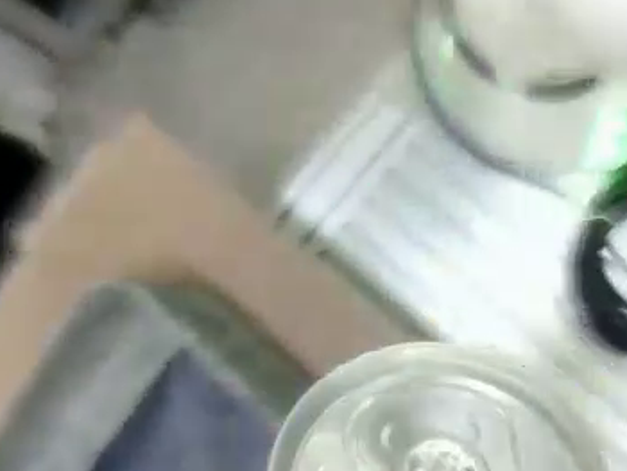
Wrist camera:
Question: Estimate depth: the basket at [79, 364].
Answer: approx. 15.8 in

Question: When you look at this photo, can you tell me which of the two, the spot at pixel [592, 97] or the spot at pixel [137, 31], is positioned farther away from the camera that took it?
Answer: the spot at pixel [137, 31]

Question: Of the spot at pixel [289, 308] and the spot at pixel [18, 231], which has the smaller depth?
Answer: the spot at pixel [289, 308]

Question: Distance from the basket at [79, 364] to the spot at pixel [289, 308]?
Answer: approx. 5.6 in

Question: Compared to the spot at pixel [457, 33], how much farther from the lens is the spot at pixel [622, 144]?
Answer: approx. 3.4 in

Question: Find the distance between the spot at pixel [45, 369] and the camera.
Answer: approx. 14.8 in

